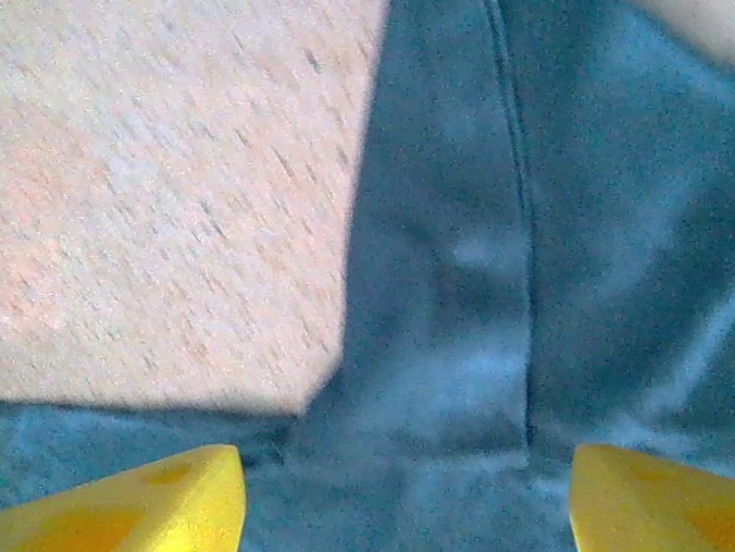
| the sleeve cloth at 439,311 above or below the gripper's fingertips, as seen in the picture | above |
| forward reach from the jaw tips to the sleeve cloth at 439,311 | 0.088 m |
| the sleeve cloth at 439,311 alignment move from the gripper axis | right: 0.012 m, down: 0.024 m |
